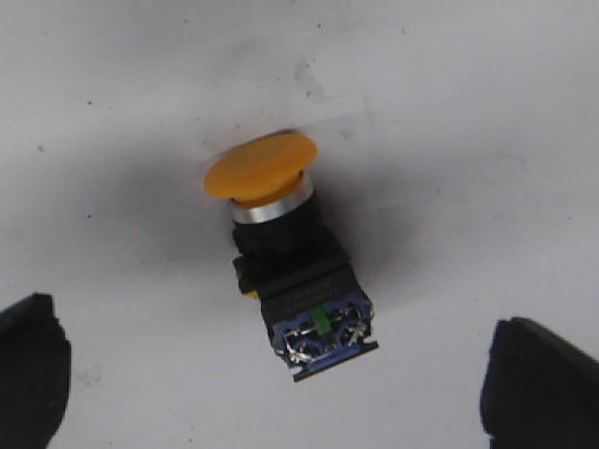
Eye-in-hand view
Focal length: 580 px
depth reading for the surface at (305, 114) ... 0.205 m
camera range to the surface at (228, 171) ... 0.187 m
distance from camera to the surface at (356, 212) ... 0.219 m
